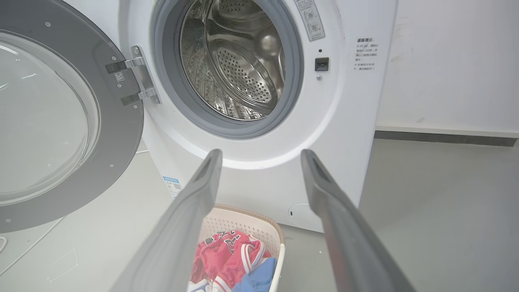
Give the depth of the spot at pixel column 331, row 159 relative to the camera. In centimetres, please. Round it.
I'd say 41 cm.
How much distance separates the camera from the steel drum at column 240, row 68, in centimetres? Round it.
I'd estimate 80 cm.
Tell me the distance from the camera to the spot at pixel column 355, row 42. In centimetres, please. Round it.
The spot at pixel column 355, row 42 sits about 29 cm away.
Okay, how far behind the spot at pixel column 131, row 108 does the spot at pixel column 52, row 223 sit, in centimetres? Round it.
Depth difference is 29 cm.
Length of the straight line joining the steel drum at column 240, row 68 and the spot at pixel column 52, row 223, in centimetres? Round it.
I get 97 cm.
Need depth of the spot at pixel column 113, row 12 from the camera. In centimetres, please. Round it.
Roughly 41 cm from the viewpoint.
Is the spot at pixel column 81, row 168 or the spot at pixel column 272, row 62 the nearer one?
Closer: the spot at pixel column 81, row 168
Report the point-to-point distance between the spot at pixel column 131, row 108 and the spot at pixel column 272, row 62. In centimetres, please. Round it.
Best guess: 50 cm.
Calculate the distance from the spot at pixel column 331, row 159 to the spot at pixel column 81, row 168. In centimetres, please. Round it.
About 54 cm, straight-line.
